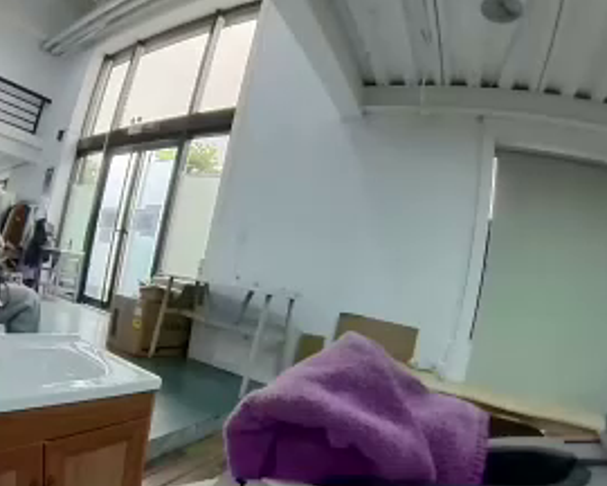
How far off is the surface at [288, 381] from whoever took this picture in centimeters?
I'd say 10 cm.
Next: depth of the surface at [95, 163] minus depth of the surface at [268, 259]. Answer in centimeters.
That's about 166 cm.
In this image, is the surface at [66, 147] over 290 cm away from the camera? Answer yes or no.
yes
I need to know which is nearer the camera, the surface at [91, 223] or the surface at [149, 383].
The nearer one is the surface at [149, 383].
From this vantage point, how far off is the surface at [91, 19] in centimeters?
The camera is 449 cm from the surface at [91, 19].
